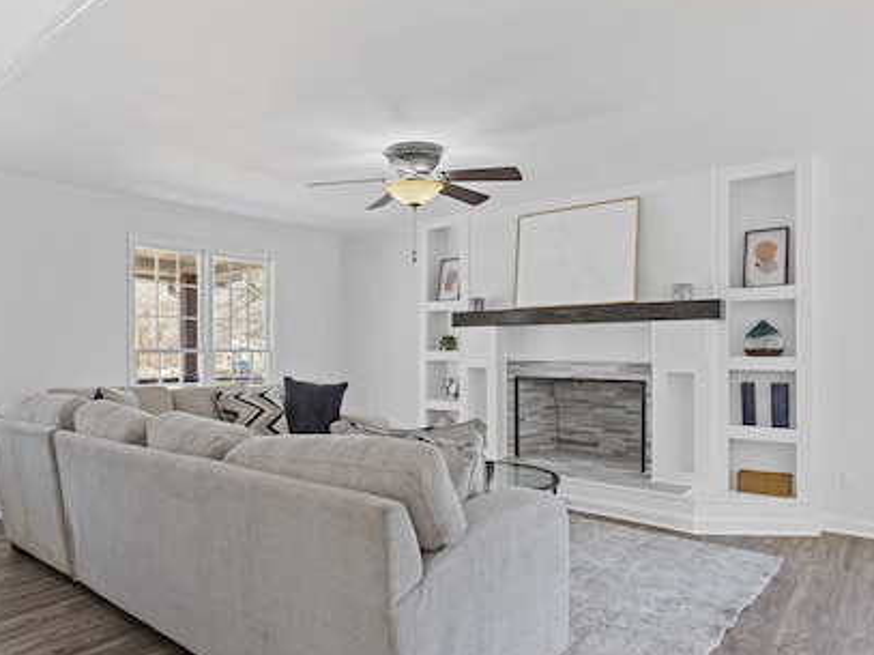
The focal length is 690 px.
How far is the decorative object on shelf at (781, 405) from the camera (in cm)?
477.0
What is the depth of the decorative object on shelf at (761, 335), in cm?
480.1
